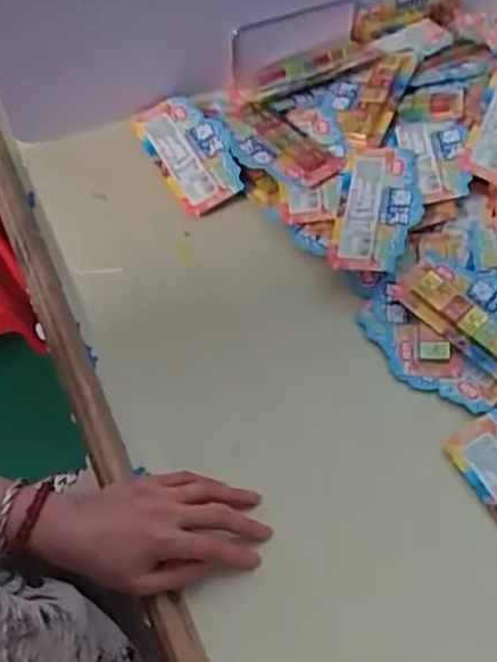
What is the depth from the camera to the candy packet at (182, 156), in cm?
71.7
